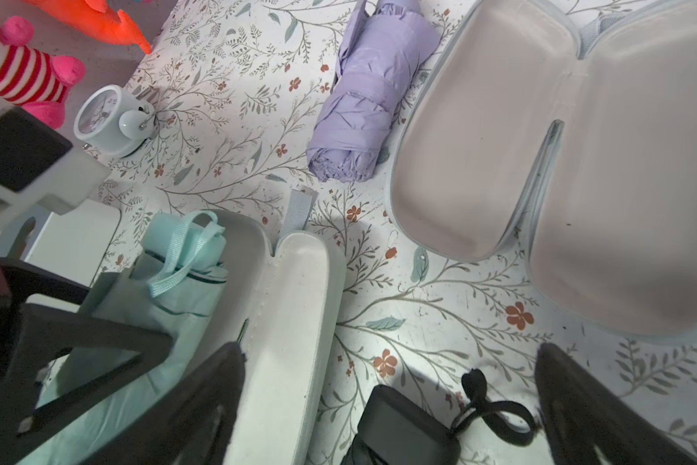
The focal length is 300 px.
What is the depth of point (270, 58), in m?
0.376
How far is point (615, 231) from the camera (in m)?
0.173
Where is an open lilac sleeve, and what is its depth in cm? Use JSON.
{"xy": [614, 161], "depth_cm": 18.6}
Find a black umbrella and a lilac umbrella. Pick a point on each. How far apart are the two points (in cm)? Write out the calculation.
Black umbrella: pixel (401, 430), depth ≈ 15.8 cm
Lilac umbrella: pixel (368, 91), depth ≈ 23.1 cm
Offset across the image ≈ 19.0 cm
Depth offset = 23.1 - 15.8 = 7.3 cm
Distance = √(offset across the image² + depth offset²) = √(19.0² + 7.3²) = 20.4 cm
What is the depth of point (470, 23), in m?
0.204
